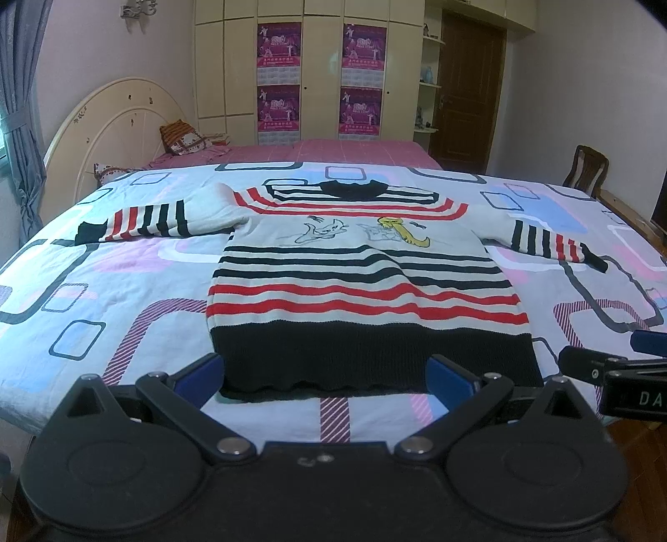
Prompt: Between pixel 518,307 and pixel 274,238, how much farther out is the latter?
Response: 0.1 m.

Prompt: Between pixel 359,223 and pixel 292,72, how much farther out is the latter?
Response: 1.7 m.

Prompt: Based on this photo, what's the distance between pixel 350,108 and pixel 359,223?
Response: 2.4 m.

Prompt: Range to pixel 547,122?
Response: 2.1 m.

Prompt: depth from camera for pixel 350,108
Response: 2.5 m.

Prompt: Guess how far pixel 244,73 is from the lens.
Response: 2.2 m.

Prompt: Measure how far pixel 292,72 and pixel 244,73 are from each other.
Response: 0.4 m.

